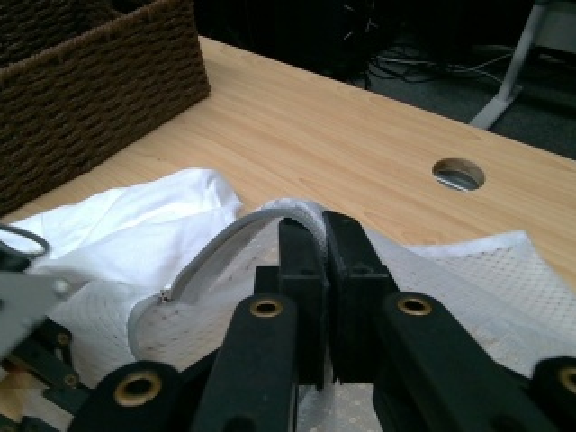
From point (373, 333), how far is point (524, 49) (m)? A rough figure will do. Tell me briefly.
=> About 1.71 metres.
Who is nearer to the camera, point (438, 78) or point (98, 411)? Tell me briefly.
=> It's point (98, 411).
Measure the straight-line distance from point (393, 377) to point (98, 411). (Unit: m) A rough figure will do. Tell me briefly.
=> It's about 0.05 metres.
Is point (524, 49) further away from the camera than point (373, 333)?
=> yes
